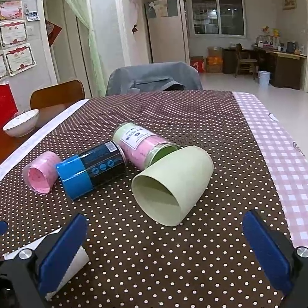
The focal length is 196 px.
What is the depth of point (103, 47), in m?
2.044
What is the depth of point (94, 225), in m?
0.259
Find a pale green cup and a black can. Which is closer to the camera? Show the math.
Pale green cup: at (172, 180), depth ~ 21.4 cm
Black can: at (93, 169), depth ~ 28.8 cm
Compare the depths: 21.4 < 28.8
Answer: pale green cup
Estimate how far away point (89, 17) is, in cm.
175.1
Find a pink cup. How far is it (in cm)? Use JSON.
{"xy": [40, 173], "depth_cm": 32.2}
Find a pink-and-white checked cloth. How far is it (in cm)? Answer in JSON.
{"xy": [299, 184], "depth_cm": 27.4}
